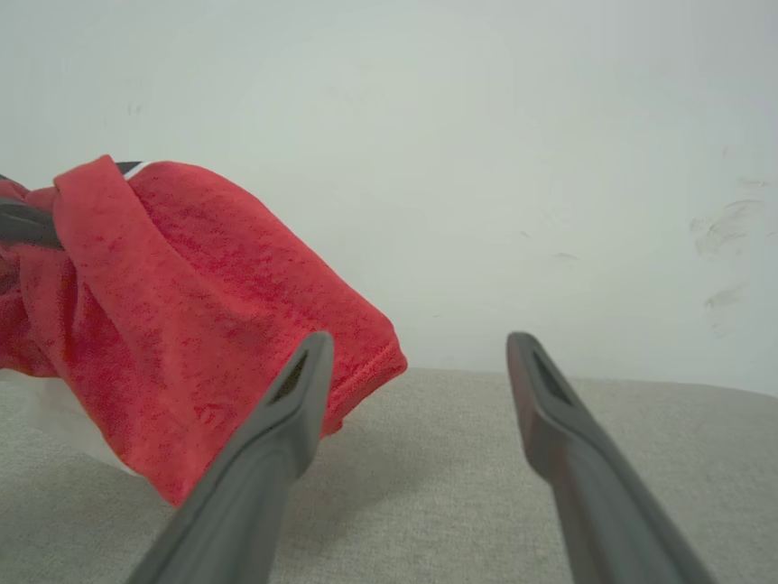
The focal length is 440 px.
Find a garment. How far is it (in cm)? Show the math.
Pixel: (162, 314)
Edges: (91, 417), (201, 169)
Apparent size = √((201 − 91)² + (417 − 169)²) = 271 px
Actual size ≈ 11.2 cm
Depth = focal length × actual size / apparent size = 440 × 11.2 / 271 = 18.2 cm
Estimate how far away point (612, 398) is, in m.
0.38
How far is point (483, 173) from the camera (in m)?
0.53
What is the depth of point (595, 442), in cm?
7.4
